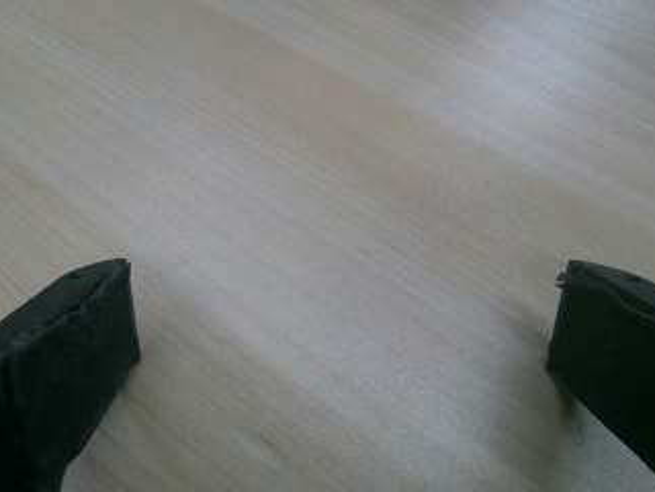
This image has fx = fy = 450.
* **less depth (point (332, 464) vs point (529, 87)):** point (332, 464)
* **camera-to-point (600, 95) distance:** 5.5 in
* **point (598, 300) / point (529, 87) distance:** 3.5 in
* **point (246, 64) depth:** 5.4 in
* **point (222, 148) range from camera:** 4.8 in
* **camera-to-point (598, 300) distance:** 2.9 in
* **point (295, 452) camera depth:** 3.5 in
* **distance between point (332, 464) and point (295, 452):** 0.3 in
